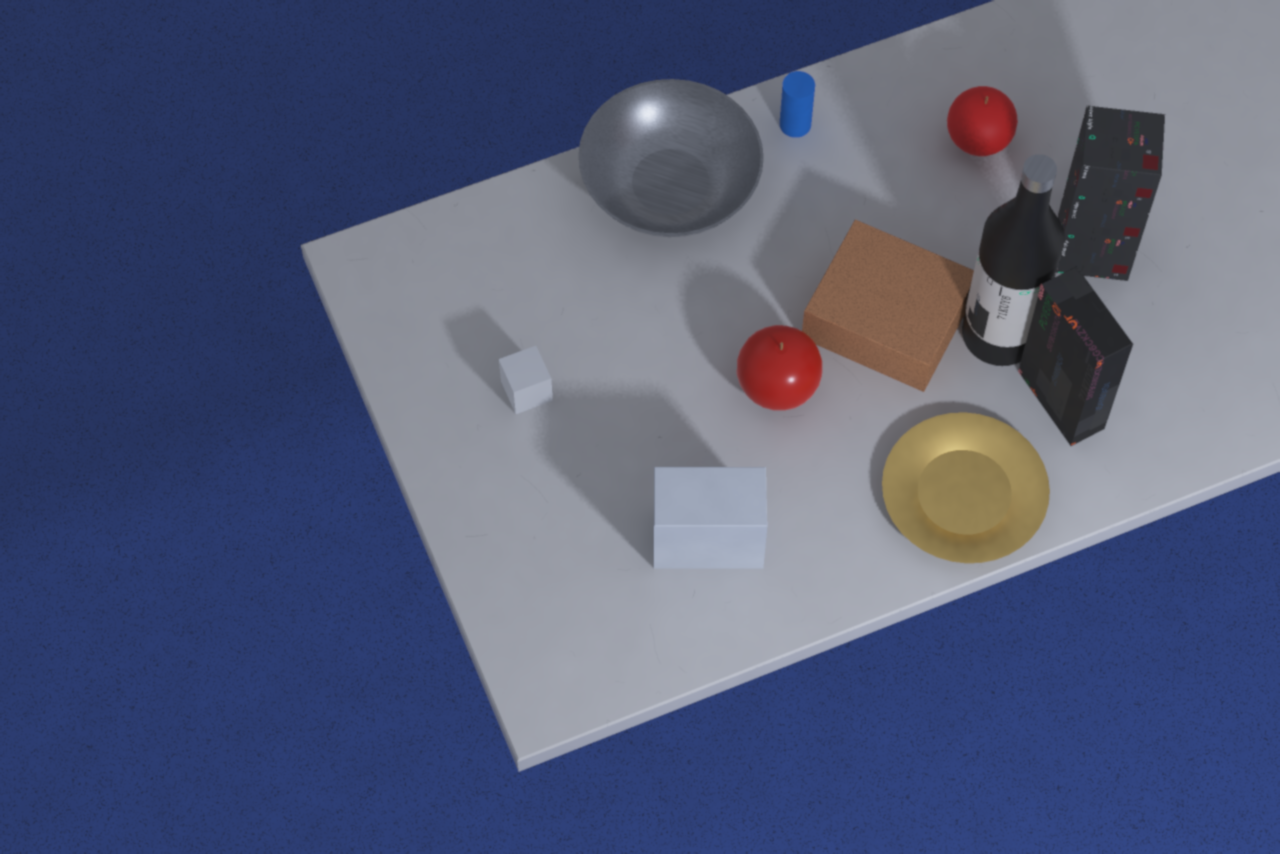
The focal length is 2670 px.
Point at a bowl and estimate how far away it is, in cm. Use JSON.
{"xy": [671, 157], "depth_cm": 273.2}
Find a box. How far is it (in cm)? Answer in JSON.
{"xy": [710, 517], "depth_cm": 244.6}
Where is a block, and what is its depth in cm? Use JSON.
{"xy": [526, 379], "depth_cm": 256.8}
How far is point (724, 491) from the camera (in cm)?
245.8
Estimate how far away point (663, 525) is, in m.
2.443
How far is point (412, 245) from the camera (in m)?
2.690
